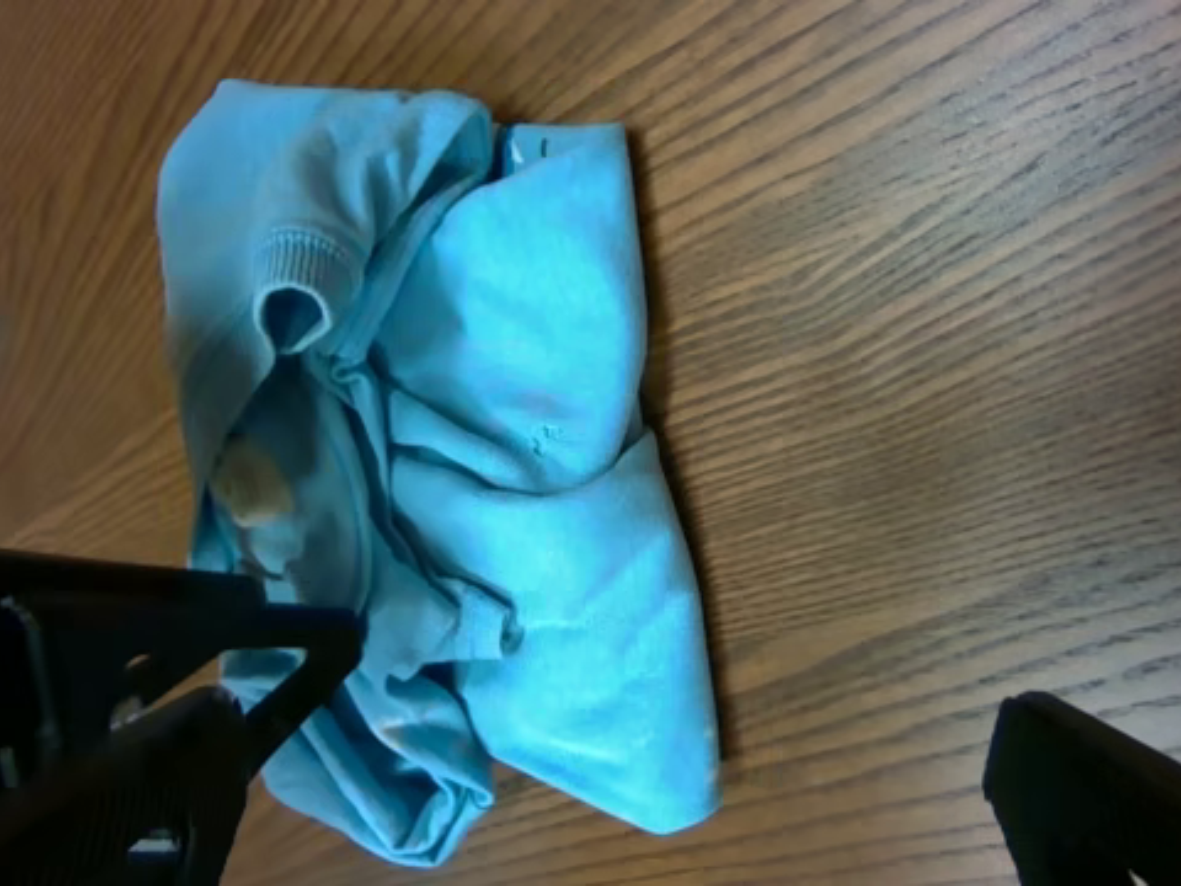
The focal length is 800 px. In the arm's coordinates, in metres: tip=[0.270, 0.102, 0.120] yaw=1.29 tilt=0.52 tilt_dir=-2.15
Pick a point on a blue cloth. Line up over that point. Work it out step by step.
Blue cloth: at (404, 257)
Where the gripper would land: (864, 456)
Error right in the picture ≈ -0.121 m
Error up in the picture ≈ 0.047 m
Picture right, in the arm's axes = (cos(yaw), sin(yaw)) = (cos(1.29), sin(1.29)) = (0.277, 0.961)
Picture up, in the arm's axes = (-sin(yaw), cos(yaw)) = (-0.961, 0.277)
Move = error right * picture right + error up * picture up = -0.121 * (0.277, 0.961) + 0.047 * (-0.961, 0.277) = (-0.079, -0.103) m
Goal = tip + move = (0.270, 0.102) + (-0.079, -0.103) = (0.191, -0.001) m
Length of the move = sqrt((-0.079)^2 + (-0.103)^2) = 0.130 m
Already lined up (within 0.02 m)? 0.130 >= 0.02, so no
